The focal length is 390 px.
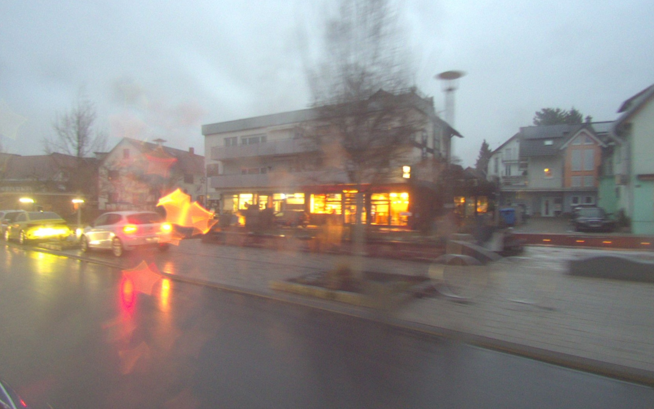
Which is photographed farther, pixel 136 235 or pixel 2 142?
pixel 2 142

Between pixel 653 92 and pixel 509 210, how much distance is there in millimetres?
10499

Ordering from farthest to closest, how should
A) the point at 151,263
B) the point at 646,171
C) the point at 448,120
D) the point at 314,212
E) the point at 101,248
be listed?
the point at 314,212, the point at 646,171, the point at 101,248, the point at 151,263, the point at 448,120

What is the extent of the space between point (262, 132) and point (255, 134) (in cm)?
85

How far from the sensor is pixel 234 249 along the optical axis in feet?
47.7

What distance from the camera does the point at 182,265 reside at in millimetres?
10407

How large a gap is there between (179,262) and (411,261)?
6400mm

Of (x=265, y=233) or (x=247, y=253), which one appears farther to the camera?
(x=265, y=233)

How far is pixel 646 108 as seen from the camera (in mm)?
22128

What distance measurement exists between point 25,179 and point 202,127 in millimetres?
29662

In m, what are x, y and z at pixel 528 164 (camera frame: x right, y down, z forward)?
(24.10, -4.64, 47.33)

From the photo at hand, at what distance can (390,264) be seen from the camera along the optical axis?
1056cm

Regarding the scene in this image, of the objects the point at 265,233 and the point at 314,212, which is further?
the point at 314,212

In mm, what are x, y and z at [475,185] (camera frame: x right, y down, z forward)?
(5182, -633, 13815)

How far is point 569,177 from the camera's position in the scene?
40.2 metres

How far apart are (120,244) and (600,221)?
25542 mm

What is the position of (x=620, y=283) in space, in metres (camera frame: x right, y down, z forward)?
(5.24, 1.38, 7.15)

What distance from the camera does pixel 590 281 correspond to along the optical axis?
741 centimetres

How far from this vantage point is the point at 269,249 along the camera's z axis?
1359 cm

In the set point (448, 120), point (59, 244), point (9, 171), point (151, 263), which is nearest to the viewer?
point (448, 120)

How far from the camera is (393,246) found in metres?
10.6

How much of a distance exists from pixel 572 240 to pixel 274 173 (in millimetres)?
25496

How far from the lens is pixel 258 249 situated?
1384cm
